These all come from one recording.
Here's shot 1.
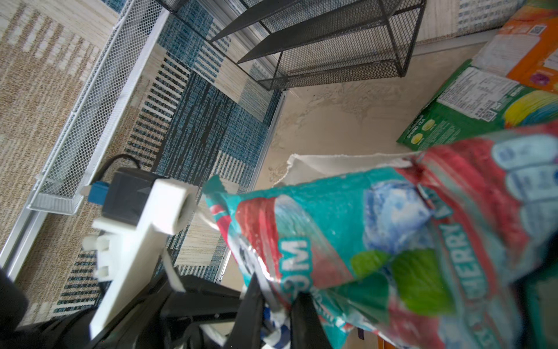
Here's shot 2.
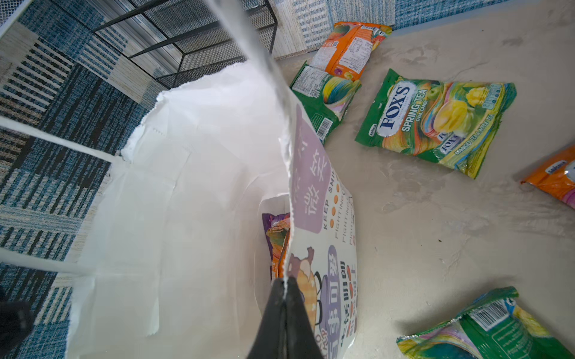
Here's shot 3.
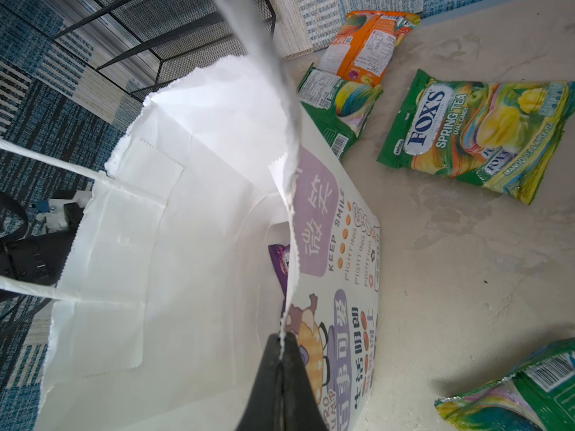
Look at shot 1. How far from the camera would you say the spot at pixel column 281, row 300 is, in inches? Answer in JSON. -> {"value_in": 3.0}
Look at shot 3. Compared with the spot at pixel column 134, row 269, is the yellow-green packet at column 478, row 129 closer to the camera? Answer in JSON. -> {"value": false}
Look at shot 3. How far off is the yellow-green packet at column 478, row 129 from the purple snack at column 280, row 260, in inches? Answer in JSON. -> {"value_in": 11.0}
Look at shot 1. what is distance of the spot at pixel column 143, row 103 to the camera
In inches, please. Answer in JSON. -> {"value_in": 17.0}
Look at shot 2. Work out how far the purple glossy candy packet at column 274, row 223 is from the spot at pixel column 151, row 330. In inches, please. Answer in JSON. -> {"value_in": 7.4}
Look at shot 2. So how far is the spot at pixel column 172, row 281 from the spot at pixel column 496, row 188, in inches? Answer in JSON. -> {"value_in": 15.3}
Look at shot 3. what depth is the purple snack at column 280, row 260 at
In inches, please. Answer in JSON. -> {"value_in": 13.3}
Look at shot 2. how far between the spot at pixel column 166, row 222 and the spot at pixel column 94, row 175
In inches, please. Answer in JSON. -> {"value_in": 19.6}
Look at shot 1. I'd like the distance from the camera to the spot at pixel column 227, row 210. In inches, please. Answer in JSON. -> {"value_in": 3.6}
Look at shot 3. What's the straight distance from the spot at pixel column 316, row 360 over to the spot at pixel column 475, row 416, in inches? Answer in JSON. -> {"value_in": 8.3}
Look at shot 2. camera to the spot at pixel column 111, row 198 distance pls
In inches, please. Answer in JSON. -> {"value_in": 6.0}
